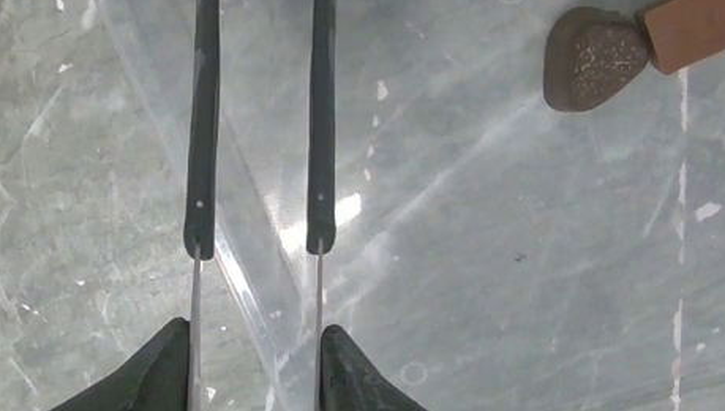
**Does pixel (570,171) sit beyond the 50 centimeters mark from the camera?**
no

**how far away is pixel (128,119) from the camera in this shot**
About 23.5 centimeters from the camera.

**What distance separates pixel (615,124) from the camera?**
Roughly 24.9 centimeters from the viewpoint.

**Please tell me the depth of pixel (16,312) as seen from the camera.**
26.1 centimeters or so.

